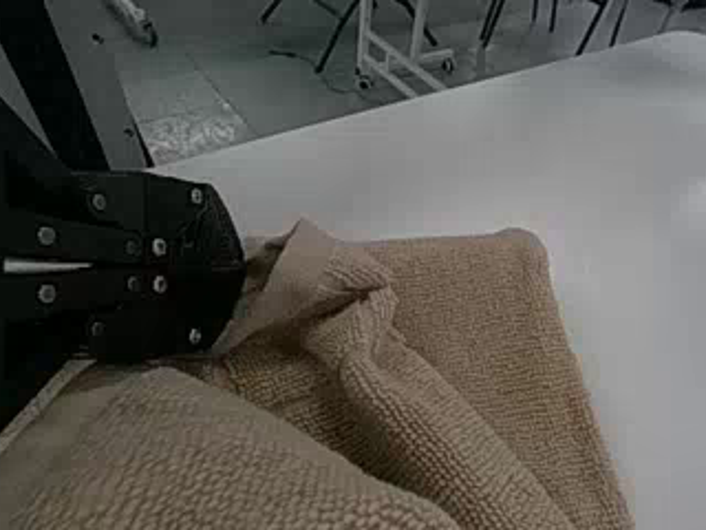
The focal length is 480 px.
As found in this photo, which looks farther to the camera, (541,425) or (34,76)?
(34,76)

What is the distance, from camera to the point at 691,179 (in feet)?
1.018

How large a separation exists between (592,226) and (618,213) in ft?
0.087

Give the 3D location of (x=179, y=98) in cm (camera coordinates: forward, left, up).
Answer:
(190.5, 65.6, 63.9)

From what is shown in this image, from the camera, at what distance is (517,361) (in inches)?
7.75

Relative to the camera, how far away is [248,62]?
213.4cm

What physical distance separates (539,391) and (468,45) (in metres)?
2.596

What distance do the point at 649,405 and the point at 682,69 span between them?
1.320 ft

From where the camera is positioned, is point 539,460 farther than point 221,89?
No

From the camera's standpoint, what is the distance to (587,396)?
188 millimetres

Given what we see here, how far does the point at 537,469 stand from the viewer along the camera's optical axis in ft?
0.568

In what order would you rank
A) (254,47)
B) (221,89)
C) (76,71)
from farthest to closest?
1. (254,47)
2. (221,89)
3. (76,71)

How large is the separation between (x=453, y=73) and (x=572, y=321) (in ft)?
7.267

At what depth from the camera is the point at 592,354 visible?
21.2 cm

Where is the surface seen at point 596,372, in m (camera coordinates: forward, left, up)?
(0.205, -0.110, -0.049)

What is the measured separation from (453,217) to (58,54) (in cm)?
35.5

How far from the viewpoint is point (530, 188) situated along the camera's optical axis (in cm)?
29.4

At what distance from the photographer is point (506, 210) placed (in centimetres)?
27.8

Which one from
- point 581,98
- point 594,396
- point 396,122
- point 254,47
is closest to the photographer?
point 594,396

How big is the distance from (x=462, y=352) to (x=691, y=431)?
4.06 inches

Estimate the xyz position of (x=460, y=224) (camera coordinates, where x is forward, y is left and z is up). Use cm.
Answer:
(26.8, -6.1, 2.3)

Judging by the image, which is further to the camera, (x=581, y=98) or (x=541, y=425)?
(x=581, y=98)

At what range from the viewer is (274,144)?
0.312m
